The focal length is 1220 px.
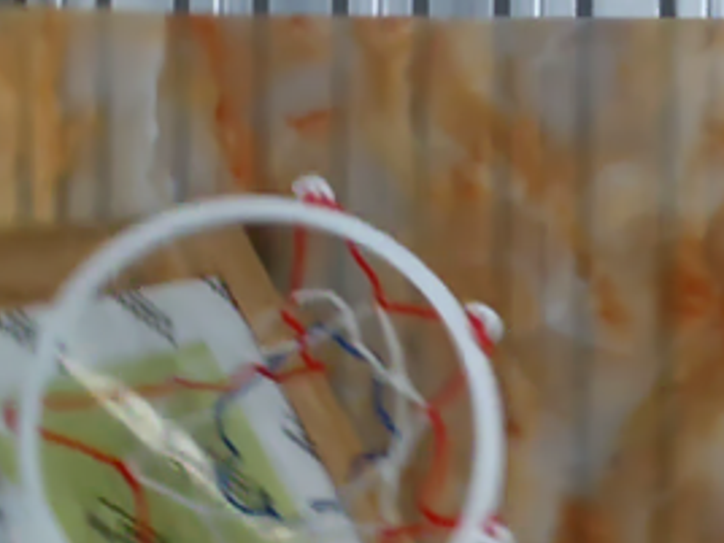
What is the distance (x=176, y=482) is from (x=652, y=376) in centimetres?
26.4

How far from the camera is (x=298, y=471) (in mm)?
550

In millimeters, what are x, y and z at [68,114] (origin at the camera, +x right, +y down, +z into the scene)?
(-149, -79, 627)

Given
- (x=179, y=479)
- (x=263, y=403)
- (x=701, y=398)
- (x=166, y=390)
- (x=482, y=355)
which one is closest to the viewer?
(x=482, y=355)

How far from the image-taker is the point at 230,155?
2.035 ft

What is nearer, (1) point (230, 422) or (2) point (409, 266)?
(2) point (409, 266)

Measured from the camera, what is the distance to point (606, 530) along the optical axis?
592 mm

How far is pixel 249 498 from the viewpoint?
0.484 meters

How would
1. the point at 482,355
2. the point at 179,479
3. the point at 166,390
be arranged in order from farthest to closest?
the point at 166,390
the point at 179,479
the point at 482,355

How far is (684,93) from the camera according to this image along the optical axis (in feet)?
1.995

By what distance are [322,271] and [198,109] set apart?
0.340 feet

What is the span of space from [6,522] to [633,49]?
39.2cm

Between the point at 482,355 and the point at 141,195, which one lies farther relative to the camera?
the point at 141,195

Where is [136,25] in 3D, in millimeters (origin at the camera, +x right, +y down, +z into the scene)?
(-114, -124, 629)

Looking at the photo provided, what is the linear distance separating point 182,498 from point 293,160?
228mm

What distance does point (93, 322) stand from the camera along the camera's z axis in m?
0.471

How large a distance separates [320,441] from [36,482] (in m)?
0.231

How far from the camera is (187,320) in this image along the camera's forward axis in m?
0.537

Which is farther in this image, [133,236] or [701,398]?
[701,398]

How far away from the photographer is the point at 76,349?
453 millimetres

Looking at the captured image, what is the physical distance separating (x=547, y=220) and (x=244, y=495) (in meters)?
0.221

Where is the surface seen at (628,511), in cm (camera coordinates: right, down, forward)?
(13.0, 11.7, 59.2)

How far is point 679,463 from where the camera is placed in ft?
1.943
